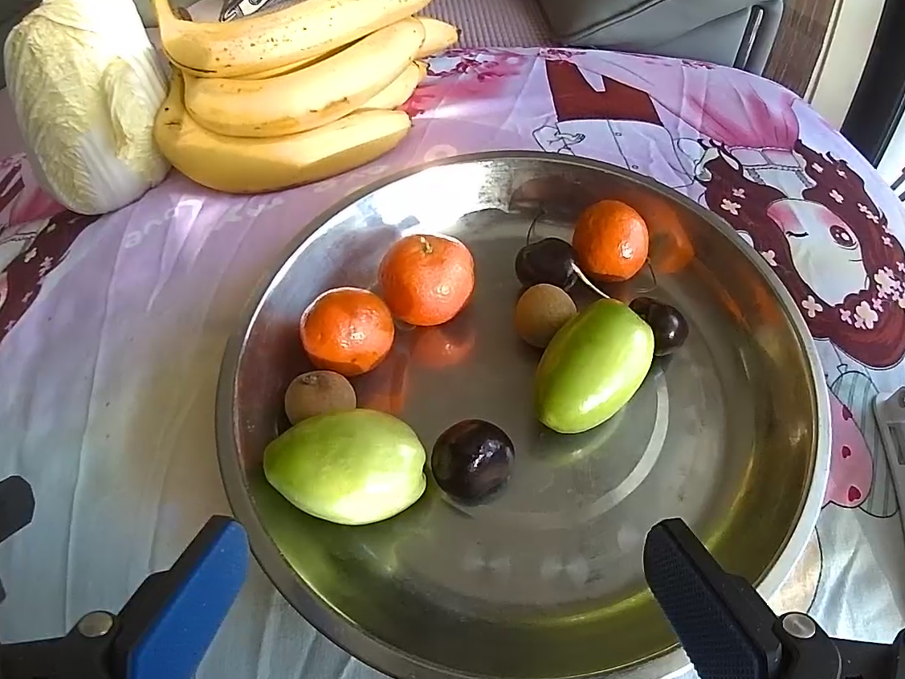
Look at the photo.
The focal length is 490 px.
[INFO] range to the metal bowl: 6.1 inches
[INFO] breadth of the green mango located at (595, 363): 1.4 inches
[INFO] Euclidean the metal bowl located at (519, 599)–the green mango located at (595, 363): 3.3 inches
